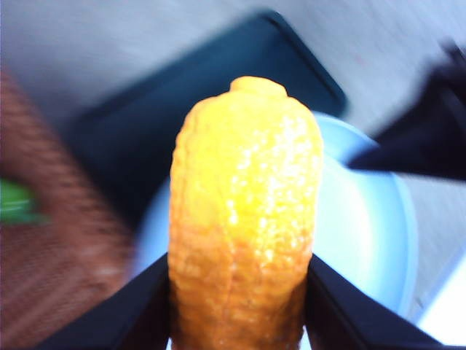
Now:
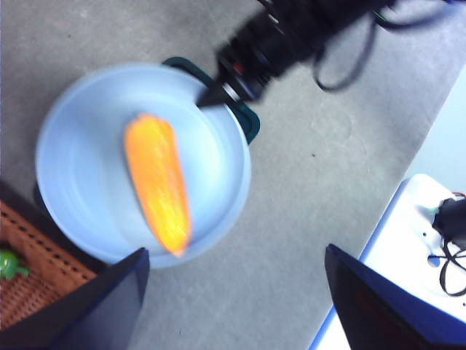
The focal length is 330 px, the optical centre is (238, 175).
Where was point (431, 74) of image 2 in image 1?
out of view
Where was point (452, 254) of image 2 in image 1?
out of view
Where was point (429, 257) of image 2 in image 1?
out of view
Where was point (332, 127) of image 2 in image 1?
hidden
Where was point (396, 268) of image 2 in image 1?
out of view
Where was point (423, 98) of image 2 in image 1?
out of view
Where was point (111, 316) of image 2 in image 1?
on the gripper
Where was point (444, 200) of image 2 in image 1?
out of view
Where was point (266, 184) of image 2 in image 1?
hidden
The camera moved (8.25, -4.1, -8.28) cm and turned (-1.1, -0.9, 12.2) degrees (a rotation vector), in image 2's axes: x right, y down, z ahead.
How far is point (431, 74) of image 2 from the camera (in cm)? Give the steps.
Same point in image 1: out of view, so can't triangulate
Estimated depth ≈ 56.1 cm
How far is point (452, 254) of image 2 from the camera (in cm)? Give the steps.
Same point in image 1: out of view, so can't triangulate
Estimated depth ≈ 46.3 cm
